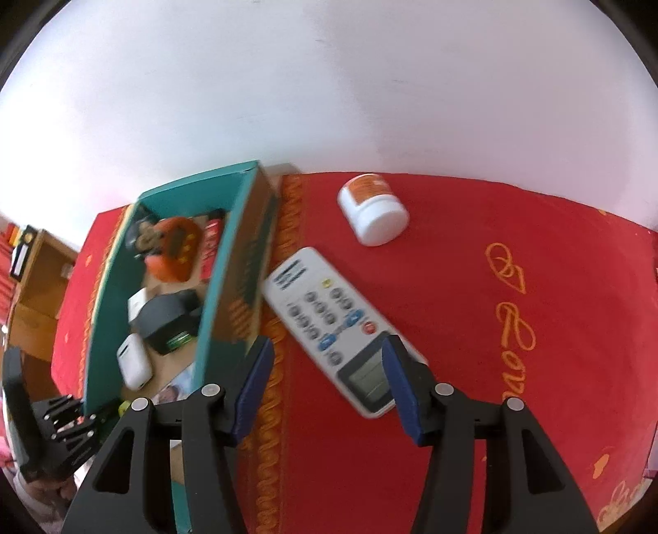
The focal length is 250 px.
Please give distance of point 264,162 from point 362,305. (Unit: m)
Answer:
0.183 meters.
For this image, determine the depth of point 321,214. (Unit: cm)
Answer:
22.9 centimeters.
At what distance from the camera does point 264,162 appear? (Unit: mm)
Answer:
247 millimeters.
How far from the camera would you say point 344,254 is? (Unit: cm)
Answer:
20.8 centimeters.
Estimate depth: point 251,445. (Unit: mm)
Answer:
160 millimeters.
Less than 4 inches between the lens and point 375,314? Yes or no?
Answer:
No.
